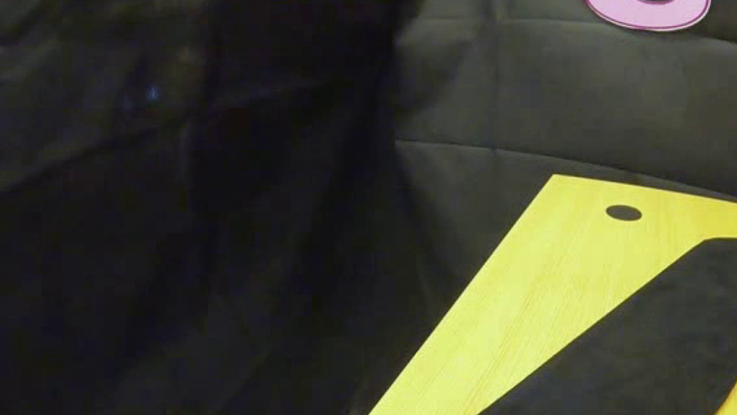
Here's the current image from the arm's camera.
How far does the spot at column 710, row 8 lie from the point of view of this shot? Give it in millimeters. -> 477
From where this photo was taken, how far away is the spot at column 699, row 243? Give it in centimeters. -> 36.1
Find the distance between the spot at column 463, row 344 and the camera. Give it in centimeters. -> 30.5
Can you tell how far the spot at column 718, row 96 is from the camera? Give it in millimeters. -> 521
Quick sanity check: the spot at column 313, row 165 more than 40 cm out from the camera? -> Yes
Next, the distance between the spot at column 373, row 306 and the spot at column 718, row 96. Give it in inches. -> 34.1
